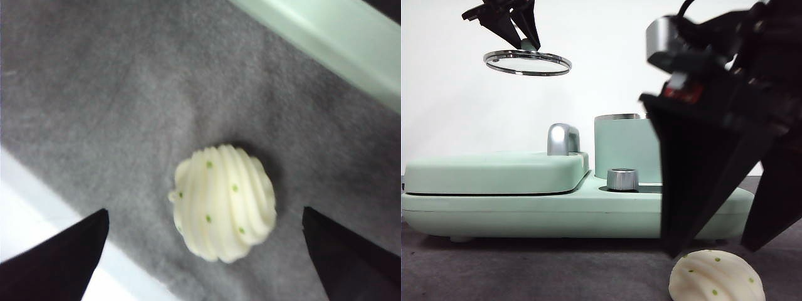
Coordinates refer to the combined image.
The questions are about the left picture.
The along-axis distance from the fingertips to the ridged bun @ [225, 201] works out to 0.012 m.
